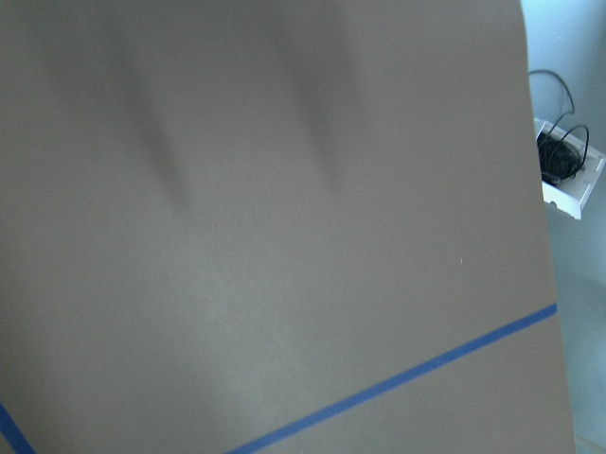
Let me know how far beyond pixel (x=175, y=65) pixel (x=200, y=297) sits along the viewing direction. I need it in centimeters.
5.0 cm

Could you work out the distance between pixel (x=200, y=297) and pixel (x=554, y=339) (centimeters)?
30.8 cm

Report the depth value at pixel (x=46, y=306). I need it in centimeters.
27.2 cm

From the camera's point of view, is pixel (x=554, y=339) or pixel (x=230, y=257) farther away?
pixel (x=554, y=339)

